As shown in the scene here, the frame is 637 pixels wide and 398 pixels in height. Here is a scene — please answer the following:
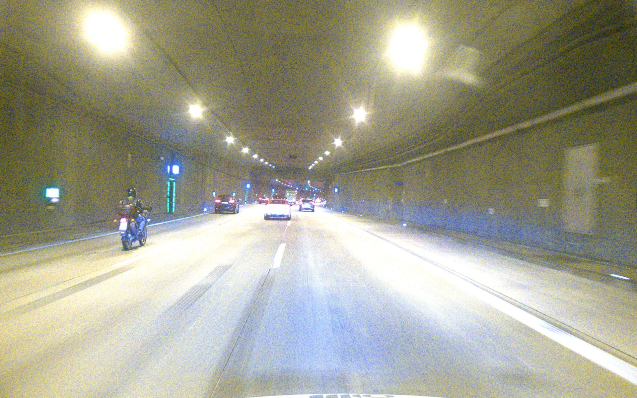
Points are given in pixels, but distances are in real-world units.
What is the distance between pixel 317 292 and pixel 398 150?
95.5 ft

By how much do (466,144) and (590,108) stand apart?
8941mm

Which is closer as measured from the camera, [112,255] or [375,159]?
[112,255]

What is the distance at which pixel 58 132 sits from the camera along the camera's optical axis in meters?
20.2

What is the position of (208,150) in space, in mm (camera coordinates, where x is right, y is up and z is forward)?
(-10533, 3923, 48775)

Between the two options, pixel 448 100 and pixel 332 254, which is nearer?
pixel 332 254

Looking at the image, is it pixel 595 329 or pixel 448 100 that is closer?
pixel 595 329

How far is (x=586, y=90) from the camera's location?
13.1 m

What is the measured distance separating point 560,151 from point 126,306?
1169 cm

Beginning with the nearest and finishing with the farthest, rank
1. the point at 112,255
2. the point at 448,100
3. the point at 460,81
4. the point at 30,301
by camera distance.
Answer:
the point at 30,301 < the point at 112,255 < the point at 460,81 < the point at 448,100

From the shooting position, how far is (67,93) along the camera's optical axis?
67.0 ft

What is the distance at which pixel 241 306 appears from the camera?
305 inches

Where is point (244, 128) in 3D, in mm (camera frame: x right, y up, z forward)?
(-4272, 3431, 28729)

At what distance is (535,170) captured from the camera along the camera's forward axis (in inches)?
625

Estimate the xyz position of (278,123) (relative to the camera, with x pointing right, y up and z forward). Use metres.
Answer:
(-2.21, 3.38, 26.11)

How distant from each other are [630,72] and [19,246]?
651 inches

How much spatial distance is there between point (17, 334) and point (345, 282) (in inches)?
220

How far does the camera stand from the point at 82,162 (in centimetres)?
2264

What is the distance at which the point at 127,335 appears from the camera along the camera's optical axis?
239 inches

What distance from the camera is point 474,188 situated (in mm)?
21280

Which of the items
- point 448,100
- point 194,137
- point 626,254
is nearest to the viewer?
point 626,254

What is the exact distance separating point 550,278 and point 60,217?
17.8 metres

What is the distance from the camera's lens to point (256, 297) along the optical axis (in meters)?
8.37
